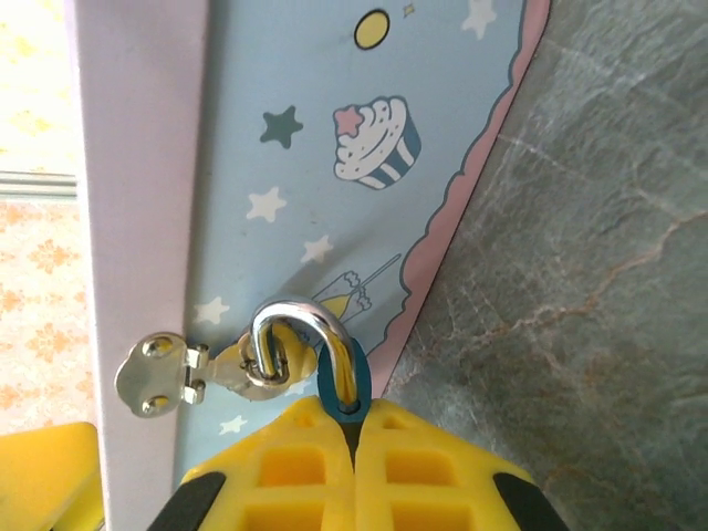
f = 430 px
distance the metal hasp located at [167, 376] and the silver shackle located at [297, 315]
(in cm) No need to be exact.
3 centimeters
distance the padlock located at [345, 383] and pixel [471, 394]
1. 5 centimeters
2. 7 centimeters
3. 3 centimeters
3
distance pixel [579, 184] and pixel [196, 262]
1. 1 centimeter
2. 7 centimeters
3. 2 centimeters
4. 3 centimeters
2
distance pixel [381, 170] and pixel [418, 461]
1. 1 centimeter
2. 5 centimeters
3. 2 centimeters
4. 11 centimeters
2
distance pixel [106, 215] and pixel [386, 175]
1. 3 centimeters
2. 5 centimeters
2
how far away is the metal hasp located at [167, 376] from the camera in this shot
1. 8 centimeters
2. 3 centimeters
3. 5 centimeters
1
From the camera, how far is the padlock located at [345, 383]?
1. 18 centimeters
2. 4 centimeters
3. 9 centimeters
3
depth of pixel [471, 394]
1. 10 centimeters
2. 18 centimeters
1
